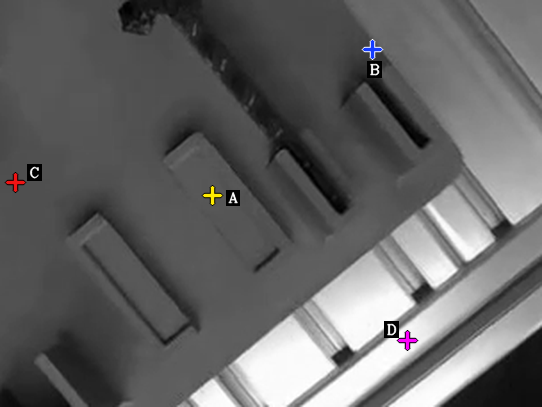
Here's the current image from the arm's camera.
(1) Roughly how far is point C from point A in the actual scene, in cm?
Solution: I'd say 7.6 cm.
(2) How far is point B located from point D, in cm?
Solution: It's about 11.2 cm.
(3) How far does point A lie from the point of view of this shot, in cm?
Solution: Depth: 26.0 cm.
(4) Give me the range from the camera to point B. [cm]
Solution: Point B sits about 27.8 cm away.
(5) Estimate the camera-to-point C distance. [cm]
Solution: Depth: 26.4 cm.
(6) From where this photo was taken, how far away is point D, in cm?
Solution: Around 27.6 cm.
